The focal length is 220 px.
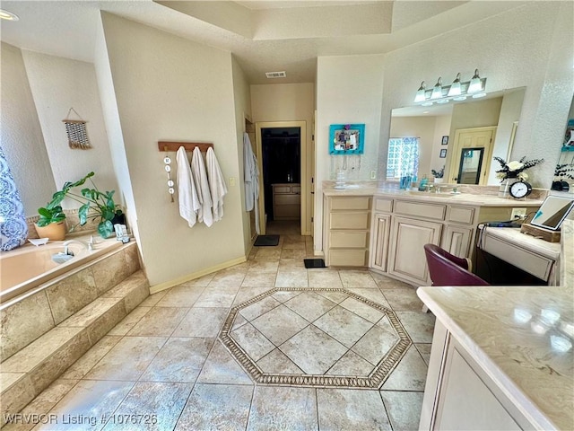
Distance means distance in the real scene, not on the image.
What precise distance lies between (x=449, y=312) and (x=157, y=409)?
165 cm

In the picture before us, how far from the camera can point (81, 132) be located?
262cm

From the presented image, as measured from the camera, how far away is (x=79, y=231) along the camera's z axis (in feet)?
8.98

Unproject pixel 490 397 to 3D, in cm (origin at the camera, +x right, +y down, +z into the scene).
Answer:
(56, 50, 61)

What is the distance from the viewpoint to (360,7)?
2.26 meters

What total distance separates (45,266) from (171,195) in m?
1.40

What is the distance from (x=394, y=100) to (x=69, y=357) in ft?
13.1

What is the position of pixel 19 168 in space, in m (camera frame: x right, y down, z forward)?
(-2.79, -0.49, 2.32)

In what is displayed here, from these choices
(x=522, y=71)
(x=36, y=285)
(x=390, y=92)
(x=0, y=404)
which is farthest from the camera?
(x=390, y=92)

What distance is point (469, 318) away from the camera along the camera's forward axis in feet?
2.30

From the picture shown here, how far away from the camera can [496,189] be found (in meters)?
2.26

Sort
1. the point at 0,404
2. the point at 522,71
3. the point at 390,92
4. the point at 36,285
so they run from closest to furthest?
the point at 0,404, the point at 36,285, the point at 522,71, the point at 390,92

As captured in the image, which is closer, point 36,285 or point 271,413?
point 271,413

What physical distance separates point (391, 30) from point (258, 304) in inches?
122

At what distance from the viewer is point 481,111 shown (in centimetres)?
227

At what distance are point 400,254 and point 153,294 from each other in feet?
9.14

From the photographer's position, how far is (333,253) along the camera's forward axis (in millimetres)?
2875

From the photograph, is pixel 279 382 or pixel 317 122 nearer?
pixel 279 382

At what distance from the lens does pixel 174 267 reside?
2598mm

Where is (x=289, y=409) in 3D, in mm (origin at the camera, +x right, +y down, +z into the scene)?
(13, 1127, 1291)

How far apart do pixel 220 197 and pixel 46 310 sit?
1.70 meters

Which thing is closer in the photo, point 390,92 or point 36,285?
point 36,285

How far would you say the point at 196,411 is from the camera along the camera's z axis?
1293 millimetres
